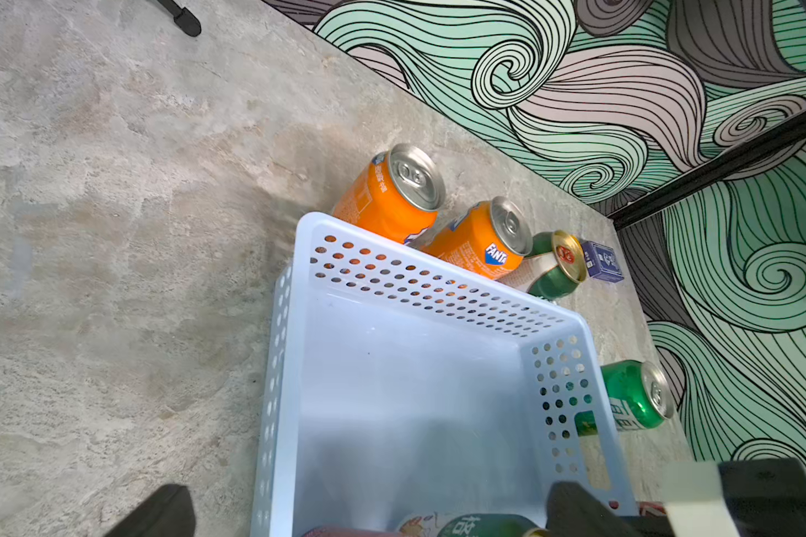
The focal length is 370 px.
The real-world distance between the green can seen at (549, 274) and the basket seen at (428, 371) is approximately 14.6 cm.
Looking through the camera, the green can seen at (549, 274) is about 35.7 cm away.
Measured across, the orange can seen at (392, 200) comes to 6.3 cm.
